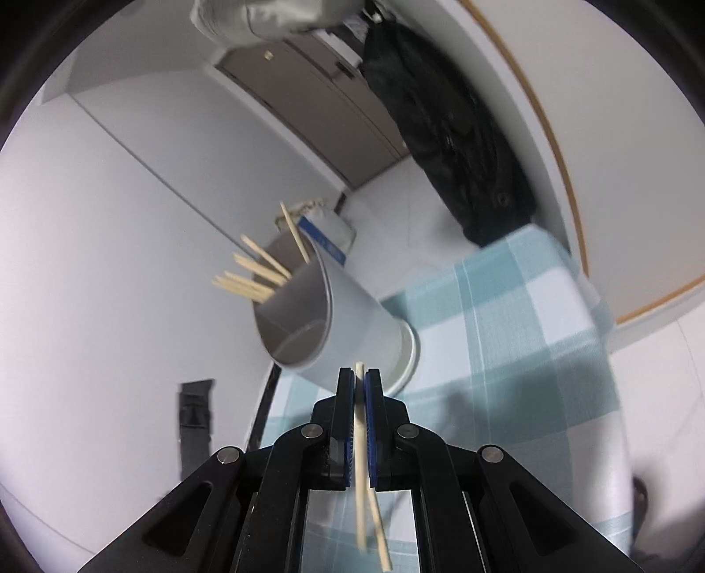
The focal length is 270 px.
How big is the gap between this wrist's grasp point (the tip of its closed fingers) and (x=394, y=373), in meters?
0.144

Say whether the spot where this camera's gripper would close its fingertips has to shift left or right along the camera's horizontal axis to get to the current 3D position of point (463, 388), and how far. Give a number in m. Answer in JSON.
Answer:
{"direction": "right", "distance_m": 0.090}

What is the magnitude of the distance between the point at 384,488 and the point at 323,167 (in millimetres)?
2680

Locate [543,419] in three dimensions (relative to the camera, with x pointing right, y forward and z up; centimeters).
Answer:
(13.4, 15.4, -8.3)

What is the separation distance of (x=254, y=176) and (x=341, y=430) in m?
2.009

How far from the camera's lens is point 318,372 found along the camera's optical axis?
239 millimetres

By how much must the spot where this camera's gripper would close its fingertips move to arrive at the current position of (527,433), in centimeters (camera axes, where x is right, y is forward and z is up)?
(12.1, 2.9, -5.7)

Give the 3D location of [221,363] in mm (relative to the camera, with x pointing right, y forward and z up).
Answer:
(-639, 1114, -265)

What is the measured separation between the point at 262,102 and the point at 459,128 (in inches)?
97.81

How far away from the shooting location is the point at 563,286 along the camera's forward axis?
19.9 cm

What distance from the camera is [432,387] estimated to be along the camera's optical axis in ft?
0.812

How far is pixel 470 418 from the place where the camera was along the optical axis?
200mm

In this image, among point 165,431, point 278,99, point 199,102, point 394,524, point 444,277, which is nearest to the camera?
point 394,524

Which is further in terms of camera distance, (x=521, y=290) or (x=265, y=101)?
(x=265, y=101)

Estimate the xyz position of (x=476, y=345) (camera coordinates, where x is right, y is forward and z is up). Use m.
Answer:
(0.109, 0.241, -0.038)

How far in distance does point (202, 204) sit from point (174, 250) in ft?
1.195

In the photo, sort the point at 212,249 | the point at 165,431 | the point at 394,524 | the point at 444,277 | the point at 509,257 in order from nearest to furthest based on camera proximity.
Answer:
the point at 394,524 → the point at 509,257 → the point at 444,277 → the point at 165,431 → the point at 212,249

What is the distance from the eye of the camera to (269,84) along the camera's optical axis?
173.6 cm

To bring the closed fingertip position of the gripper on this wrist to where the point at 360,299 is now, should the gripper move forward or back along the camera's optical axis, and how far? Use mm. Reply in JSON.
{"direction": "forward", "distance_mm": 116}

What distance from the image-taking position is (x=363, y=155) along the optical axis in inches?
88.93

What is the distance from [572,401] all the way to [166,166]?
182.8 cm

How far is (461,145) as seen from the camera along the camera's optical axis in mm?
321

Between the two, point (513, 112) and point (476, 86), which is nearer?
point (513, 112)

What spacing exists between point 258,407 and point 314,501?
1.054 meters

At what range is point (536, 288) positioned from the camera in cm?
22.2

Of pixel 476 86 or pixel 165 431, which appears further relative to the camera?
pixel 165 431

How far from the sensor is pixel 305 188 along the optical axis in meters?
2.084
